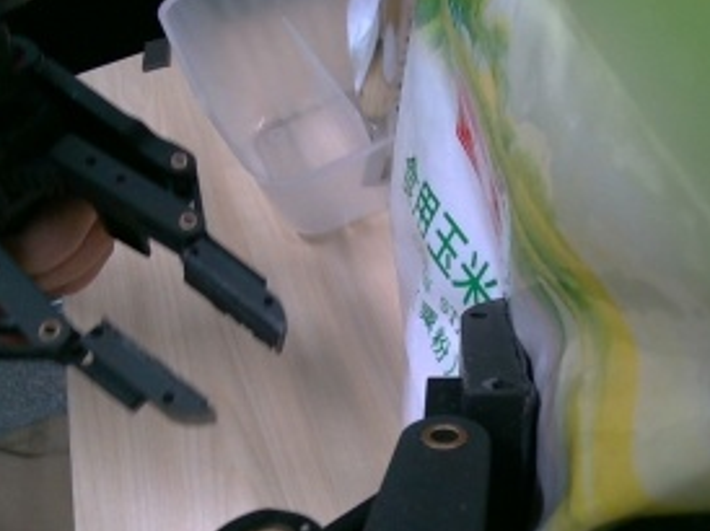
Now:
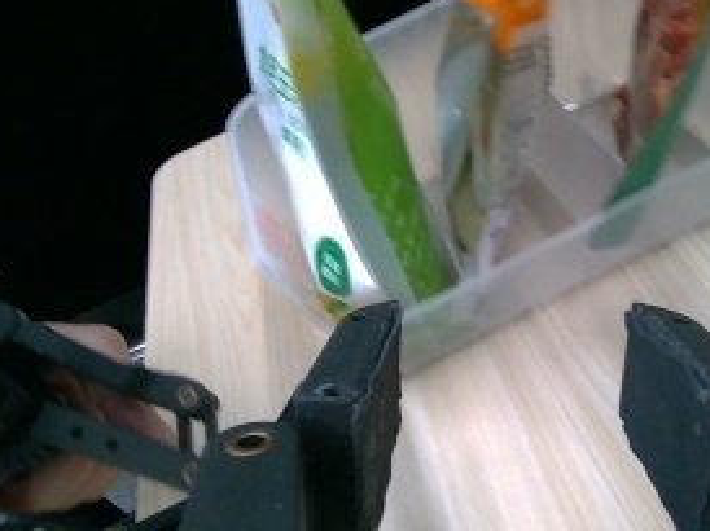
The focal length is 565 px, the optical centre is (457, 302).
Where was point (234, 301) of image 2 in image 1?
hidden
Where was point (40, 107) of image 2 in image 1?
out of view
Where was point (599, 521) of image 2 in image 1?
hidden
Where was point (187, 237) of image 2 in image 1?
hidden
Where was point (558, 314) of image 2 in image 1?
hidden
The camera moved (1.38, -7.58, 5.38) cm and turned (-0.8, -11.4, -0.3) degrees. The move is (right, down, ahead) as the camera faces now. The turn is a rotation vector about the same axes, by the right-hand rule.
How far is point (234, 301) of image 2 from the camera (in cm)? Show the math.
In image 1: hidden, so can't triangulate
Depth by eye ≈ 34.1 cm
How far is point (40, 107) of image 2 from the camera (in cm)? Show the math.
In image 1: out of view, so can't triangulate
Depth by eye ≈ 82.4 cm
